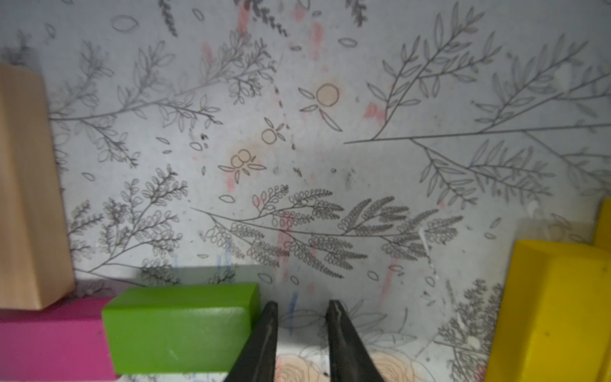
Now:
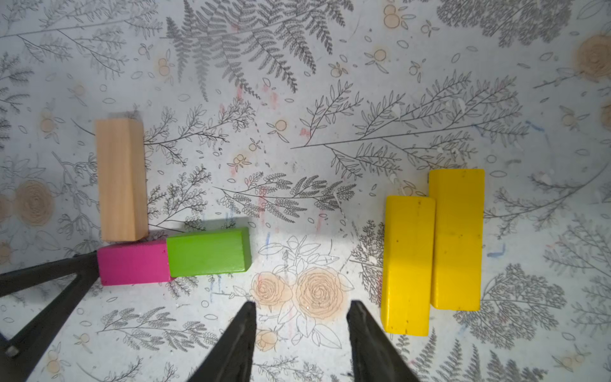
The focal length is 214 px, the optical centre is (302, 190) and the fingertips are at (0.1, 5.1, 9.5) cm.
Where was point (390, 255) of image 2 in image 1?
[525, 355]
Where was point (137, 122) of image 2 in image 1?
[30, 73]
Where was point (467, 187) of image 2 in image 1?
out of view
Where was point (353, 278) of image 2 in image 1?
[436, 369]
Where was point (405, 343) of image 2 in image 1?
out of view
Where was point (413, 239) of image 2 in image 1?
[580, 333]
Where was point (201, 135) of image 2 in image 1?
[165, 106]
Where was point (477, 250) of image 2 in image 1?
out of view
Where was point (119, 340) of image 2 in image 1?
out of view
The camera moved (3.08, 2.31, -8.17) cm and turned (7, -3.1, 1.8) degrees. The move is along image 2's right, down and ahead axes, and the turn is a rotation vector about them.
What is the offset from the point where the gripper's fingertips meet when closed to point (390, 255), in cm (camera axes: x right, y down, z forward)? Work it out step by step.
In image 1: (525, 355)
Lens distortion: small
Without the rotation = (525, 355) rotated by (-7, 3.1, -1.8) degrees = (586, 406)
Shift in x = 586 - 390 = 196 px
Pixels from centre = 586 - 302 = 284 px
Depth = (focal length · move right - pixels from centre · move ahead) / shift = (214 · 3.08 - 284 · (-8.17)) / 196 = (659.12 - (-2320.28)) / 196 = 2979.4 / 196 = 15.2 cm
Right of the camera ≈ 6.2 cm
Down from the camera ≈ 4.3 cm
Offset = (right, down, depth) - fingertips = (6.2, 4.3, 15.2) - (0.1, 5.1, 9.5) = (6.1, -0.8, 5.7) cm
Between the fingers? no
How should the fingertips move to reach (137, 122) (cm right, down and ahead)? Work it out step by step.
In image 1: (30, 73)
Lens distortion: small
Without the rotation = (30, 73) rotated by (-7, 3.1, -1.8) degrees = (68, 118)
Shift in x = 68 - 137 = -69 px
Pixels from centre = 68 - 302 = -234 px
Depth = (focal length · move right - pixels from centre · move ahead) / shift = (214 · 3.08 - (-234) · (-8.17)) / (-69) = (659.12 - 1911.78) / (-69) = -1252.66 / (-69) = 18.2 cm
Right of the camera ≈ -14.1 cm
Down from the camera ≈ -5.4 cm
Offset = (right, down, depth) - fingertips = (-14.1, -5.4, 18.2) - (0.1, 5.1, 9.5) = (-14.2, -10.5, 8.7) cm
Between the fingers? no
